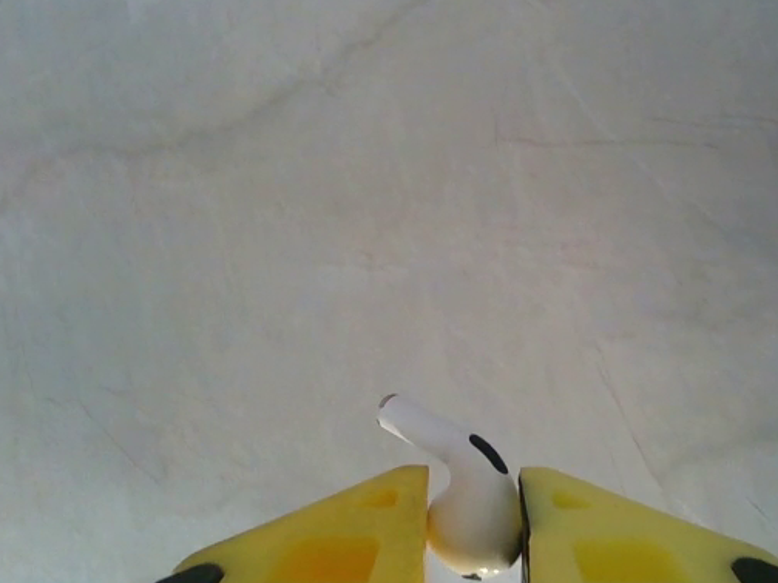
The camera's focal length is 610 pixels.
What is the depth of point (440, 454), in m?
0.10
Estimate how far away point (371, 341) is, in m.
0.21
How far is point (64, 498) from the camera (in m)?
0.28
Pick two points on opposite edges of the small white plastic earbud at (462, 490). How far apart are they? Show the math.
Real size ≈ 2.7 cm
Edge pixels: (430, 412), (496, 573)
Apparent size = sqrt((496 - 430)^2 + (573 - 412)^2) = 174 px
